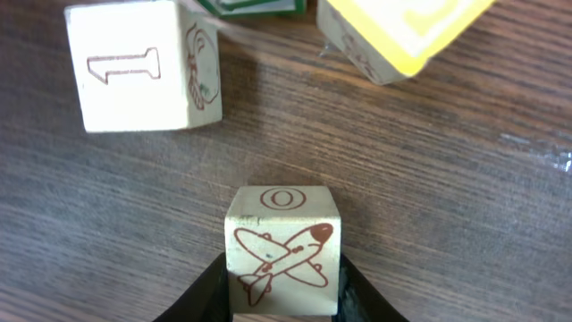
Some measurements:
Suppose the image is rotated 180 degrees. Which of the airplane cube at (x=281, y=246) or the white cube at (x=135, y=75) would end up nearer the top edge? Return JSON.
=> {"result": "the airplane cube"}
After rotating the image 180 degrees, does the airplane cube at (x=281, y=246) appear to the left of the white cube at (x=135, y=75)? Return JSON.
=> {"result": "yes"}
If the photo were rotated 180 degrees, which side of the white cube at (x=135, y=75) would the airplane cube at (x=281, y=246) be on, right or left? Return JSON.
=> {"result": "left"}
